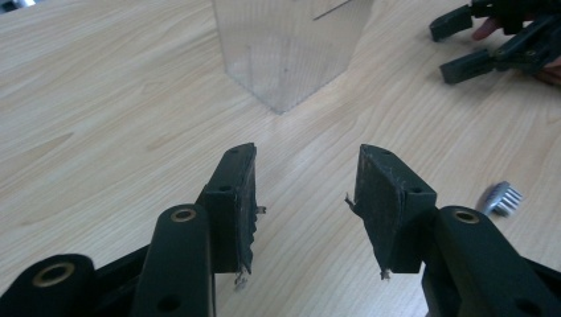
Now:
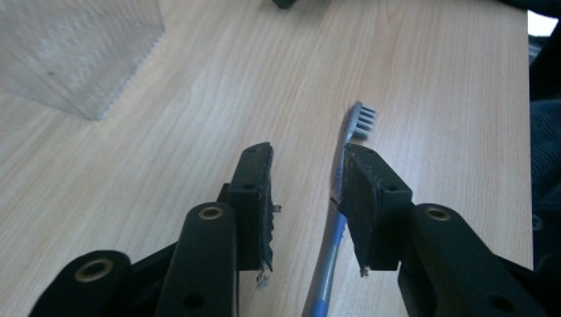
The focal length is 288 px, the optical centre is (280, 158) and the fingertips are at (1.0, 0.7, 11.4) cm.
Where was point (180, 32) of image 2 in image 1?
[358, 74]
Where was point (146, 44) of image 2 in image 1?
[330, 74]
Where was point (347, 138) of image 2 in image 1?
[487, 208]
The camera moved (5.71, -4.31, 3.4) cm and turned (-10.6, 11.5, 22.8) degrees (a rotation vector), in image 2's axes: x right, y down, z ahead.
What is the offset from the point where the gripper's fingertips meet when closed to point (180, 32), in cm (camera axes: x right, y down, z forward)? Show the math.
In image 1: (358, 74)
Lens distortion: small
With the camera's turn undone = (358, 74) rotated by (10.6, -11.5, -22.8) degrees = (252, 2)
Parallax in x = 252 - 180 = 72 px
Pixels from centre = 252 - 280 = -28 px
Depth = (focal length × move right - pixels from centre × move ahead) / parallax = (288 × 5.71 - (-28) × 3.4) / 72 = (1644.48 - (-95.2)) / 72 = 1739.68 / 72 = 24.2 cm
Right of the camera = (x - centre x) × depth / focal length = (180 - 280) × 24.2 / 288 = -8.4 cm
Down from the camera = (y - centre y) × depth / focal length = (32 - 158) × 24.2 / 288 = -10.6 cm
Offset = (right, down, depth) - fingertips = (-8.4, -10.6, 24.2) - (1.0, 0.7, 11.4) = (-9.4, -11.3, 12.8) cm
If I closed now, would that point be between the fingertips? no
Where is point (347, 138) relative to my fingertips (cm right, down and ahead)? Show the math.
In image 1: (487, 208)
Lens distortion: small
With the camera's turn undone = (487, 208) rotated by (10.6, -11.5, -22.8) degrees = (405, 88)
Parallax in x = 405 - 347 = 58 px
Pixels from centre = 405 - 280 = 125 px
Depth = (focal length × move right - pixels from centre × move ahead) / parallax = (288 × 5.71 - 125 × 3.4) / 58 = (1644.48 - 425) / 58 = 1219.48 / 58 = 21.0 cm
Right of the camera = (x - centre x) × depth / focal length = (347 - 280) × 21.0 / 288 = 4.9 cm
Down from the camera = (y - centre y) × depth / focal length = (138 - 158) × 21.0 / 288 = -1.5 cm
Offset = (right, down, depth) - fingertips = (4.9, -1.5, 21.0) - (1.0, 0.7, 11.4) = (3.9, -2.2, 9.6) cm
If I closed now, would that point be between the fingertips? no
